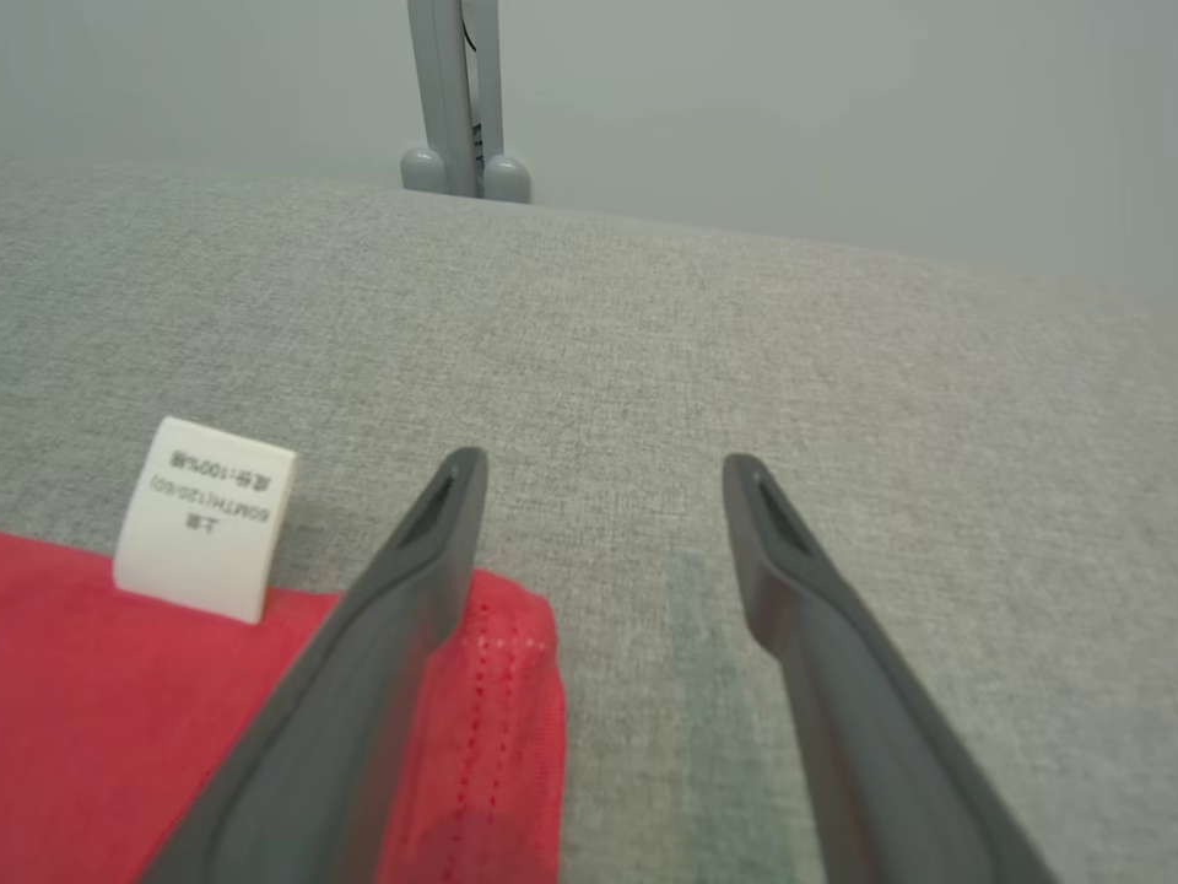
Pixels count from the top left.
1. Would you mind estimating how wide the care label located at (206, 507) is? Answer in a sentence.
The care label located at (206, 507) has a width of 25 mm.
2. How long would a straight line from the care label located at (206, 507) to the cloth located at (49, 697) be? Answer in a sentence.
The actual distance between the care label located at (206, 507) and the cloth located at (49, 697) is close to 37 mm.
